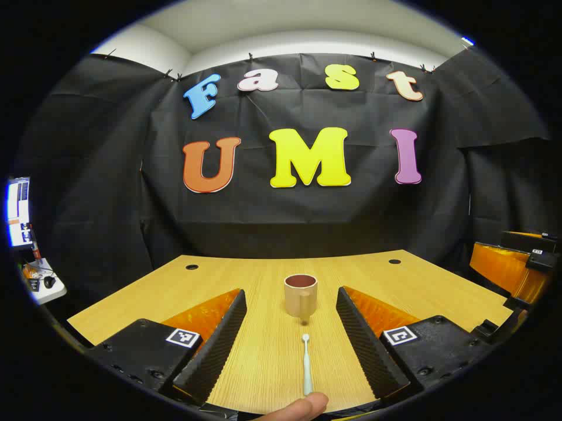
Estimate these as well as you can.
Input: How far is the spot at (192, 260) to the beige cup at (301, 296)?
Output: Best guess: 0.552 metres.
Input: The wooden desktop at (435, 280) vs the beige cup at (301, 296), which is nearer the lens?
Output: It's the beige cup.
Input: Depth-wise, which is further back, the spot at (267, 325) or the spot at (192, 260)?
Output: The spot at (192, 260) is more distant.
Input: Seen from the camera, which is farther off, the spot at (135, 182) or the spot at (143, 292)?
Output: The more distant is the spot at (135, 182).
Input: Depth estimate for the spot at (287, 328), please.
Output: Somewhere near 0.314 metres.
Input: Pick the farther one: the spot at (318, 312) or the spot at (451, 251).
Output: The spot at (451, 251) is deeper.
